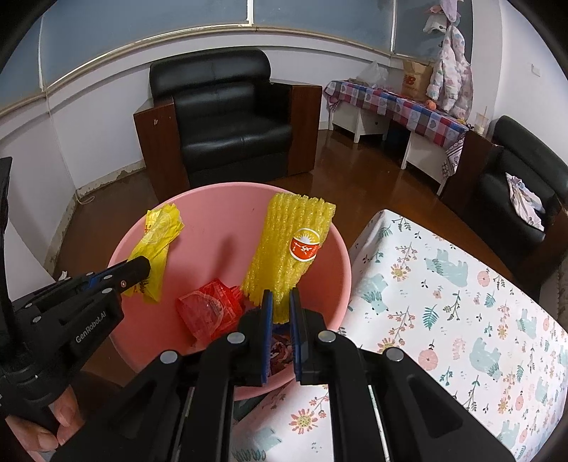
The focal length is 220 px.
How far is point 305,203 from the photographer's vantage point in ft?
0.41

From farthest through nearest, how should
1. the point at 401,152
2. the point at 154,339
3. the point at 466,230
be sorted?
the point at 401,152, the point at 466,230, the point at 154,339

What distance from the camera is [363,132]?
1.70 m

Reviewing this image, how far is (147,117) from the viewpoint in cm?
65.3

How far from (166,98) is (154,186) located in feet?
1.63

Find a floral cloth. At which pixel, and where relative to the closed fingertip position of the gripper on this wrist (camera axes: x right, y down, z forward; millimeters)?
[444, 302], offset (170, 29, 48)

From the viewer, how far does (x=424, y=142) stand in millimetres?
1157

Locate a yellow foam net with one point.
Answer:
[289, 245]

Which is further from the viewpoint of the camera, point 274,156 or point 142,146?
point 274,156

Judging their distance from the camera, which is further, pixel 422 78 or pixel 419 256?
pixel 422 78

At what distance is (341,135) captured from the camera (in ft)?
6.11

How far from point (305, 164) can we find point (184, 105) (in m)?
0.82

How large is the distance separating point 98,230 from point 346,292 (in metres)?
1.38

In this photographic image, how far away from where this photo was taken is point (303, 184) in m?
1.22

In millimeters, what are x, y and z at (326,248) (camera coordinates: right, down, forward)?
(40, 7, 196)

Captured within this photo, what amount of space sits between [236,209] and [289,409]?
0.22 metres

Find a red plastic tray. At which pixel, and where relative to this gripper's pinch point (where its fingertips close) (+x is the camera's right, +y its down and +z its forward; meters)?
(209, 309), offset (-0.109, 0.067, 0.175)

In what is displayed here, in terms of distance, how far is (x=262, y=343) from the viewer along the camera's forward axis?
0.249 feet

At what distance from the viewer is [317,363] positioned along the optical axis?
0.220ft

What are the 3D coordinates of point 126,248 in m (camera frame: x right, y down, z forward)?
(-0.162, 0.009, 0.186)
